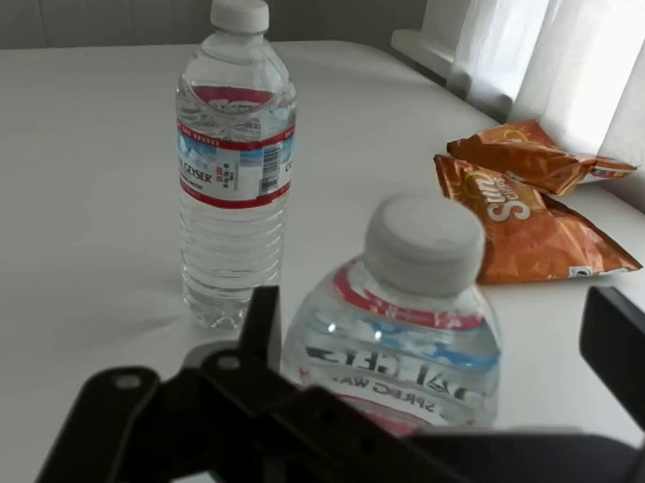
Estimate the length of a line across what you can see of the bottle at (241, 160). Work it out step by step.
Real span ≈ 6.0 cm
Endpoints: (179, 163), (291, 159)
Span in the image = √((291 - 179)² + (163 - 159)²) = 112 px
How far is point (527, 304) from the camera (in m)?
0.413
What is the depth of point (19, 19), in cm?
87.6
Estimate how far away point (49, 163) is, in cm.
50.3
